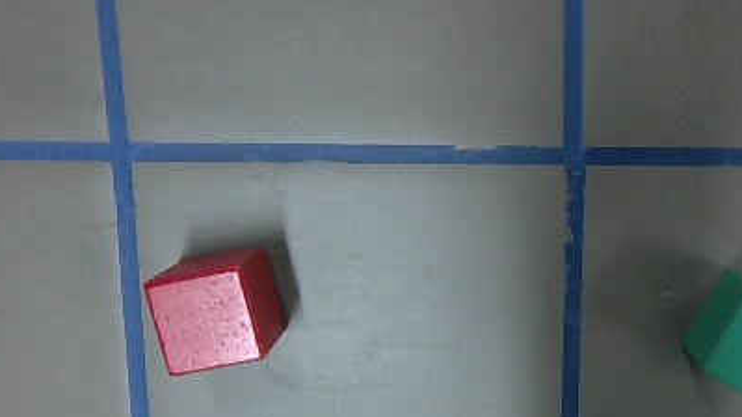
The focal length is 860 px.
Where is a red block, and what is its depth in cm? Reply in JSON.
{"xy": [218, 315], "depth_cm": 42.1}
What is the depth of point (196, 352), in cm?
42.5
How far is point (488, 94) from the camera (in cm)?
44.8
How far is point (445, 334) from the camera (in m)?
0.474
